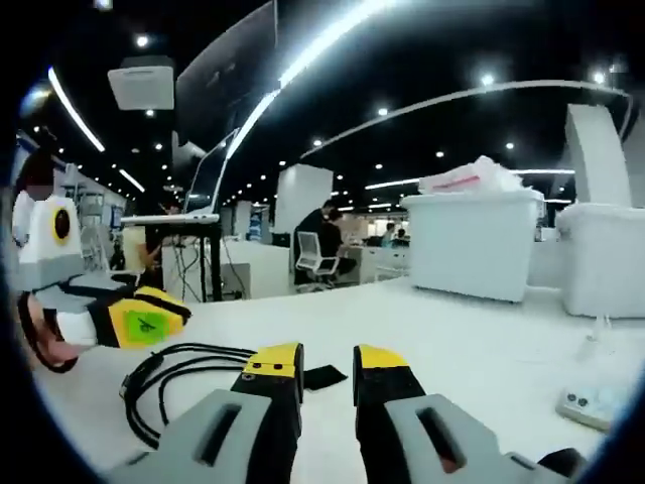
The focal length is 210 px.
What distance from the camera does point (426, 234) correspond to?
579 millimetres

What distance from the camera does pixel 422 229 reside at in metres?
0.588

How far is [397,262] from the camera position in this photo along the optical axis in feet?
8.536

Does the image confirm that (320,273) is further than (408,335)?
Yes

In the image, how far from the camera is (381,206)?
5206 millimetres

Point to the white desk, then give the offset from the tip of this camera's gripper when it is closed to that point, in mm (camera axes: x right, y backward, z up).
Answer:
[474,343], offset (201, -117, -97)

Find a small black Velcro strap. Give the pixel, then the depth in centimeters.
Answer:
[326, 378], 19.5 centimeters

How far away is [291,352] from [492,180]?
562 millimetres

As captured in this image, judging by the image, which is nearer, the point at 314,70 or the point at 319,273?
the point at 314,70

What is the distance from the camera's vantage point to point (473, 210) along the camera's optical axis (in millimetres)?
453

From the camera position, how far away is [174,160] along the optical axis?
1.031 m

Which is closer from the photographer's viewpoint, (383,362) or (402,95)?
(383,362)

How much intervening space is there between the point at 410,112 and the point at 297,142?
7.825 feet

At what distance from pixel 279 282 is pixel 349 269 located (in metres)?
1.350

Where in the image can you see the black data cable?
(166, 378)

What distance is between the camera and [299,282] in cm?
339.4

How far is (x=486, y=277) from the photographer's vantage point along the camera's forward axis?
1.451 feet

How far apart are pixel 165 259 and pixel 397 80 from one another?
3274 mm

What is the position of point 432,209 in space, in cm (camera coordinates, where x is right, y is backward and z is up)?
(27.8, -55.0, 9.5)

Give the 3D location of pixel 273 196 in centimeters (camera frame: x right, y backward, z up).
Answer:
(-149.7, -506.0, 116.0)
